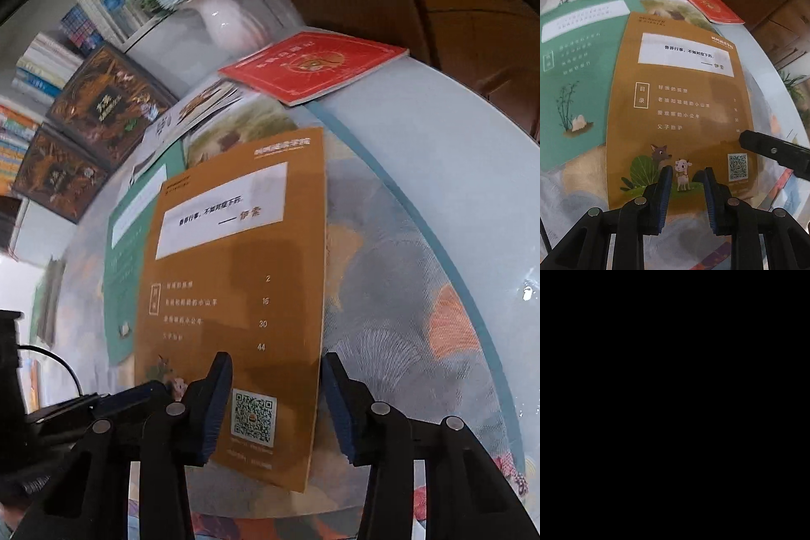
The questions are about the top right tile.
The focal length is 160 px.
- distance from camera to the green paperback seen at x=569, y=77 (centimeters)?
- 12.0 cm.
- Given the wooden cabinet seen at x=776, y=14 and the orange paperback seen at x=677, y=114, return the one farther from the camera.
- The wooden cabinet.
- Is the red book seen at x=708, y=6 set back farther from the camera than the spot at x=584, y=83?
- Yes.
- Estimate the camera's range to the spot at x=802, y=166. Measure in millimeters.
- 80 mm.
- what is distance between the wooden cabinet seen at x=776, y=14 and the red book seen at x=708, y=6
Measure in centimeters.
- 16.8 cm.
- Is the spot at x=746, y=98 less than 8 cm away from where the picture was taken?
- No.
